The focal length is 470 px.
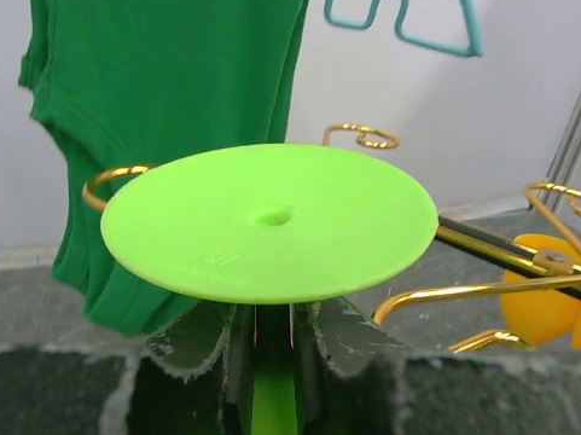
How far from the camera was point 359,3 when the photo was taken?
0.607m

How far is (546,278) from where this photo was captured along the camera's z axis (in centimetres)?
20.5

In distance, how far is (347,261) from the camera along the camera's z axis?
0.091m

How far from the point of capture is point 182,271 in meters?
0.089

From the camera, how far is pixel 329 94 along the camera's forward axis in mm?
654

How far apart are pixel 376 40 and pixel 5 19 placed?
45.3 centimetres

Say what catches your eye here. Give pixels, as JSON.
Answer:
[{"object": "lime-green matte plastic wine glass", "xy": [268, 221]}]

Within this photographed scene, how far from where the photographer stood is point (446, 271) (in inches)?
28.34

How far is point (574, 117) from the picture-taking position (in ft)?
2.982

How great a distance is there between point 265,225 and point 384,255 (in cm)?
2.7

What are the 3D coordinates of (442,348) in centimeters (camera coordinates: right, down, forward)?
(18.0, 15.5, 56.8)

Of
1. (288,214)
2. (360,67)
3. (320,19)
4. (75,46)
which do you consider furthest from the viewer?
(360,67)

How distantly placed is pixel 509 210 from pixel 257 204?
948 millimetres

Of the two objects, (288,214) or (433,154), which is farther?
(433,154)

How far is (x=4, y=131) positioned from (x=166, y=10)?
0.351 meters

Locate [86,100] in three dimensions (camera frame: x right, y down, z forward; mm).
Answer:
(-137, -78, 309)

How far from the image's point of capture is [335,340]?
0.265ft
